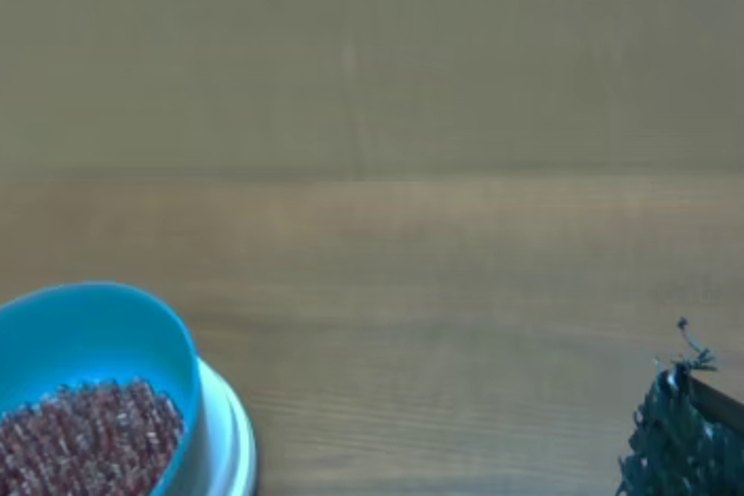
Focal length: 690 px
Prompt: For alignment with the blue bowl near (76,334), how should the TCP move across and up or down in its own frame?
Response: Left by 13.4 centimetres; down by 18.1 centimetres

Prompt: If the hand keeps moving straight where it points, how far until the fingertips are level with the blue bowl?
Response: 23.4 centimetres

